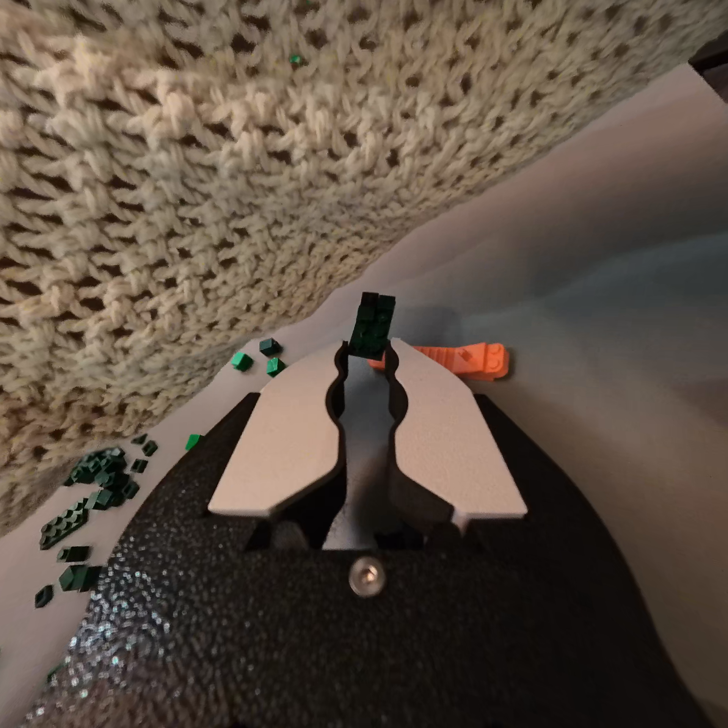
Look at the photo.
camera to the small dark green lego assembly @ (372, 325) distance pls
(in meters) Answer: 0.141 m
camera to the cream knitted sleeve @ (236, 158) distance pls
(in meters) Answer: 0.067 m
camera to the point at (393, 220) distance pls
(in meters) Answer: 0.095 m
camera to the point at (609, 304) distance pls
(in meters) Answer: 0.151 m
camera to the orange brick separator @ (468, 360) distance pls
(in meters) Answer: 0.151 m
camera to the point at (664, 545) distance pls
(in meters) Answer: 0.105 m
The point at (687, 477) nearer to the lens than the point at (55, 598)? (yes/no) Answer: Yes
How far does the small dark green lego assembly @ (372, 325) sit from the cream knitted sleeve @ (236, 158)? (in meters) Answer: 0.085 m
